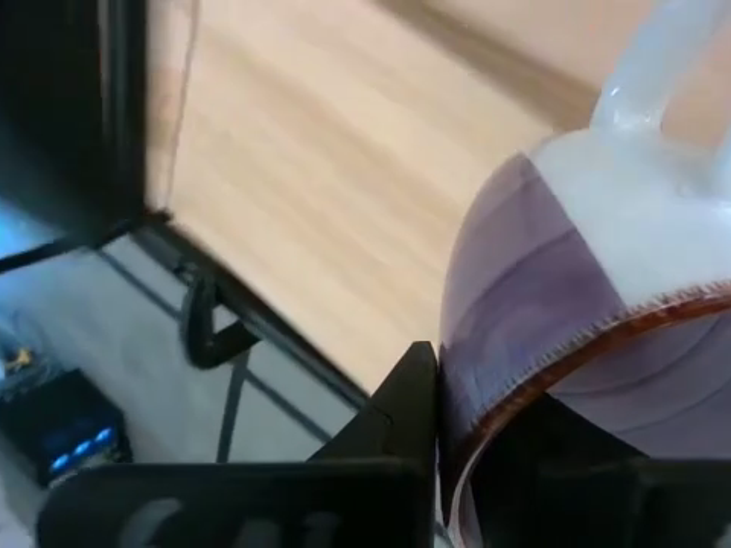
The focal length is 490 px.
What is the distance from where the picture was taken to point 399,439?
0.063 m

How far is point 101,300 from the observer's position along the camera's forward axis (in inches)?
95.74

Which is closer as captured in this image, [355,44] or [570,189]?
[570,189]

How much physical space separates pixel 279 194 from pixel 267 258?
4.7 cm

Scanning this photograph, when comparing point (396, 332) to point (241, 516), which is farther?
point (396, 332)

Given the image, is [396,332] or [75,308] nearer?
[396,332]

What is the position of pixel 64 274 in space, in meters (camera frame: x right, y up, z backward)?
(-1.494, -0.004, -2.547)

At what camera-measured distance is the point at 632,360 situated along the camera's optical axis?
4.66 inches

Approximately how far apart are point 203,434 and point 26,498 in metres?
1.092

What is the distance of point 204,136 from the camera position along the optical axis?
30.4 centimetres

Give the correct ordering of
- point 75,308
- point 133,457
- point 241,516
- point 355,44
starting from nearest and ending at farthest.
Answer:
point 241,516
point 355,44
point 75,308
point 133,457

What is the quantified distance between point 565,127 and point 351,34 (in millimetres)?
104

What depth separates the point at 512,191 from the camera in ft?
0.316

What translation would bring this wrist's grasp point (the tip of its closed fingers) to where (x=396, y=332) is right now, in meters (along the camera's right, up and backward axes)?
(0.000, -0.013, -0.166)

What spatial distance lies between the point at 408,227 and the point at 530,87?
0.288 ft

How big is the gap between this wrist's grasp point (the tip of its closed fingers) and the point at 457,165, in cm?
12.9

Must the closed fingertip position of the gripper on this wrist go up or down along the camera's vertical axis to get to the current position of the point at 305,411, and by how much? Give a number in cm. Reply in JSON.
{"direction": "down", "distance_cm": 49.8}

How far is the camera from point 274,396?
1.942 metres

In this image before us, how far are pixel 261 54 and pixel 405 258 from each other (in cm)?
12.8

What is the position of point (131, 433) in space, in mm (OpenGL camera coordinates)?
(-1320, -903, -2866)

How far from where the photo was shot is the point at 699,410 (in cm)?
11.4

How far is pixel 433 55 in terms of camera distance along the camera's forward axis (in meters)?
0.205

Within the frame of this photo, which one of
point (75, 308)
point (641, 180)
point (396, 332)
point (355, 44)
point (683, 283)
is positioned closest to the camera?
point (683, 283)

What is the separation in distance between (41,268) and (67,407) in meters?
0.747

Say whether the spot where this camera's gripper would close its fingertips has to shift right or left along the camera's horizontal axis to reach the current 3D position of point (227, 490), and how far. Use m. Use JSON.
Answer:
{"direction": "left", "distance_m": 0.028}

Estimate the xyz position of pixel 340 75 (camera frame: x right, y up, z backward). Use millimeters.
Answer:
(-11, 94, -234)

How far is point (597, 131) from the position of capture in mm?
101
